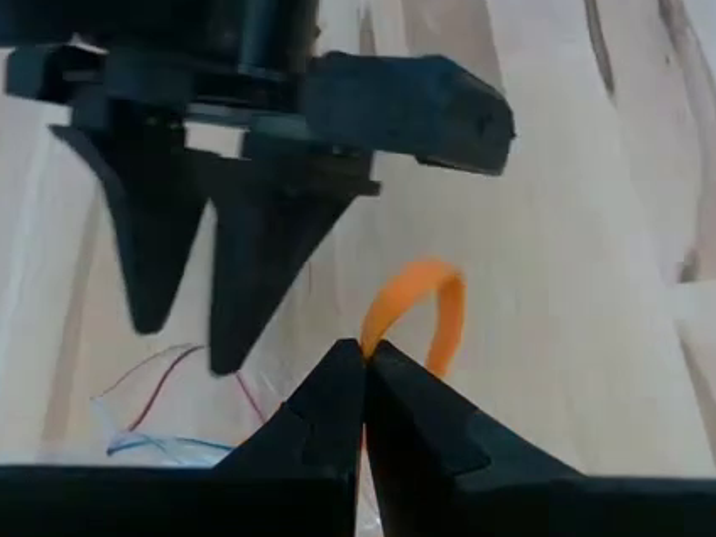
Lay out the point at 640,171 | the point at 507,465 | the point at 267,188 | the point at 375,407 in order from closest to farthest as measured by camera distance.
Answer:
the point at 507,465
the point at 375,407
the point at 267,188
the point at 640,171

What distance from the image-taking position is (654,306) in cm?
22.2

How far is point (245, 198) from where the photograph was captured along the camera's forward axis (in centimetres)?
14.8

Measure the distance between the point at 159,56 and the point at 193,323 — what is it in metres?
0.139

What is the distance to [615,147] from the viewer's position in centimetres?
25.2

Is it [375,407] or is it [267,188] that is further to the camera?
[267,188]

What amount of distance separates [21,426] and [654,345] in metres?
0.279

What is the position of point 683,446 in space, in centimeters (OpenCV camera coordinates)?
(11.4, 6.3, 20.1)

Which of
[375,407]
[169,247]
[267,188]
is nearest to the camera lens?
[375,407]

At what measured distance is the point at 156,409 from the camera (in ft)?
0.786

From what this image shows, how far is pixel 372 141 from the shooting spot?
0.370ft

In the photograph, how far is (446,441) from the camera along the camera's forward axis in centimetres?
6.6

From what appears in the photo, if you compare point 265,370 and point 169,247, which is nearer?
point 169,247

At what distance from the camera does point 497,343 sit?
226 millimetres

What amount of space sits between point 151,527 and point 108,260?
0.887ft

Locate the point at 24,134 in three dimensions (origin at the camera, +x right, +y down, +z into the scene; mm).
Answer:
(-210, -85, 326)

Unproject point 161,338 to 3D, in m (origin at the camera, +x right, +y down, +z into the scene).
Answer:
(-0.094, 0.033, 0.253)

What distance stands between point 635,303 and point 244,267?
6.14 inches

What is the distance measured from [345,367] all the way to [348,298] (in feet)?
0.510

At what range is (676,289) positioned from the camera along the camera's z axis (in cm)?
22.3

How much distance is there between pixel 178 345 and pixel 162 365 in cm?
1.2

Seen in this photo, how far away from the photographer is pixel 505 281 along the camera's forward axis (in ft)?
0.775

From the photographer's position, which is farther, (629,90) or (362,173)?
(629,90)
